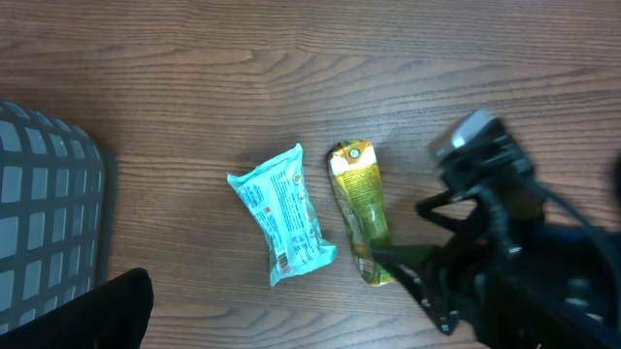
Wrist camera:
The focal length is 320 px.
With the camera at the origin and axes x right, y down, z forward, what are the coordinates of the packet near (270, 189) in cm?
(-4.2, 1.4, 31.5)
